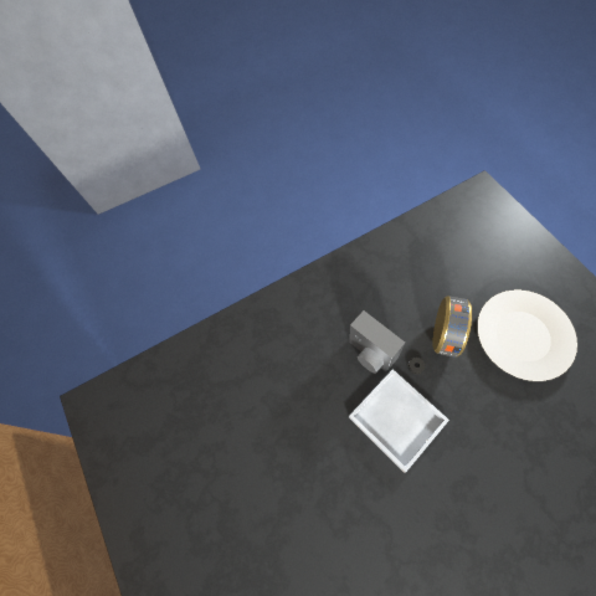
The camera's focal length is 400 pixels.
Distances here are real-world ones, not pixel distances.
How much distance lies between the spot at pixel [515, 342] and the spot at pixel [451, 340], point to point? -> Approximately 14cm.
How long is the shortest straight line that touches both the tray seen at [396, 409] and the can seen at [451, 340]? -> Approximately 6cm.
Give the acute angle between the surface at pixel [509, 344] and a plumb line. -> Approximately 89 deg.
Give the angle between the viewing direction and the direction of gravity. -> Approximately 26 deg.
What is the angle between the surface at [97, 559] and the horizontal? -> Approximately 90 deg.
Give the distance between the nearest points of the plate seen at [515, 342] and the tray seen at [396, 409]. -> Approximately 11cm.
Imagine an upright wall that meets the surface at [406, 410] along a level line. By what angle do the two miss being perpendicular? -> Approximately 0 deg.
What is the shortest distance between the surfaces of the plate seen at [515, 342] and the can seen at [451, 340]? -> Approximately 3cm.
